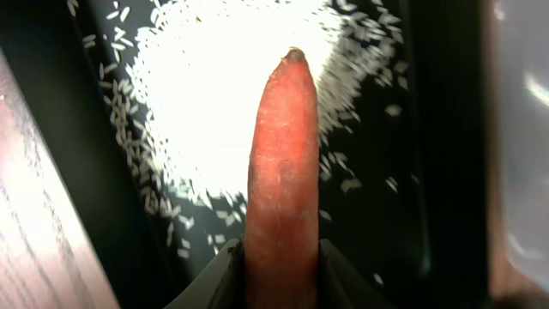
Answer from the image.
The depth at the point at (x=155, y=188) is 6.2 inches.
The distance from the point at (x=380, y=146) to the point at (x=217, y=86) is 4.0 inches.
The point at (x=288, y=275) is at a depth of 2.9 inches.
From where the picture was taken, the point at (x=217, y=86) is about 5.8 inches away.
